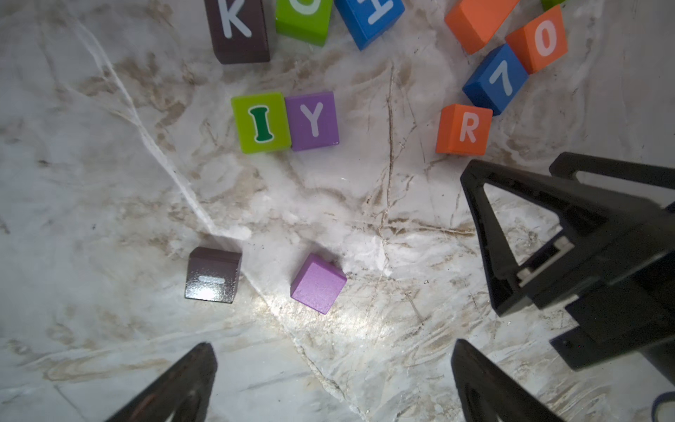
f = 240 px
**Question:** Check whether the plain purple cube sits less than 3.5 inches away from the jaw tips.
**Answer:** Yes.

